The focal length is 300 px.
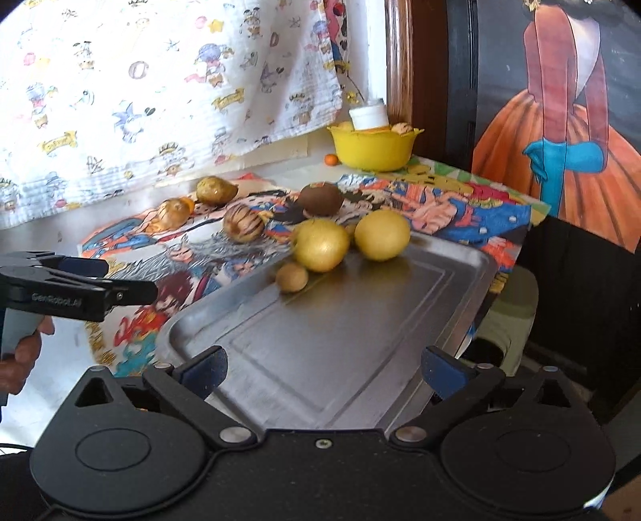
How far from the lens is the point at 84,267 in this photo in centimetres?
22.6

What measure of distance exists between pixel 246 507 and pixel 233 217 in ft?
1.142

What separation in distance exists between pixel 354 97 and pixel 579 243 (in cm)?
76.4

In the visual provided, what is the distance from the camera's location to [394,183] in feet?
1.663

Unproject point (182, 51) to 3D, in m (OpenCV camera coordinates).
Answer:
(-0.231, -0.370, 0.345)

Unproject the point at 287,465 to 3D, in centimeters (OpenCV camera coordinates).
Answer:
(-0.7, 3.5, 4.8)

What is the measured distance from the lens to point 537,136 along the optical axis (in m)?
0.615

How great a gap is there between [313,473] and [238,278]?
0.859 feet

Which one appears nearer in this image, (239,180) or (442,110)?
(239,180)

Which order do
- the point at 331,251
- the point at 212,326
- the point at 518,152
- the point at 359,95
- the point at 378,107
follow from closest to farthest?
1. the point at 212,326
2. the point at 331,251
3. the point at 378,107
4. the point at 359,95
5. the point at 518,152

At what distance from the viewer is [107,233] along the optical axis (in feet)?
1.324

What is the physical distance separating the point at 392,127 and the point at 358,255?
0.417 meters

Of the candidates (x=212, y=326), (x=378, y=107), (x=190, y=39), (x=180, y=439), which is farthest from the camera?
(x=378, y=107)

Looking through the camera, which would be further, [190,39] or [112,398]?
[190,39]

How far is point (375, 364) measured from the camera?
21.0 cm

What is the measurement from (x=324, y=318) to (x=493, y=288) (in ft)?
0.577

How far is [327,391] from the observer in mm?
193

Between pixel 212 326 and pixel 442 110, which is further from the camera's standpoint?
pixel 442 110

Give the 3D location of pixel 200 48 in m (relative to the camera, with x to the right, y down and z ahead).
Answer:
(-0.206, -0.382, 0.360)

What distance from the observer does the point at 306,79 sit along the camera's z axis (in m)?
0.552

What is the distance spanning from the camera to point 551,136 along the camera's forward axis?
0.583 metres

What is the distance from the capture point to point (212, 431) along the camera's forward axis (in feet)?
0.183

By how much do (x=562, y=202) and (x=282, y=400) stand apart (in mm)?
903
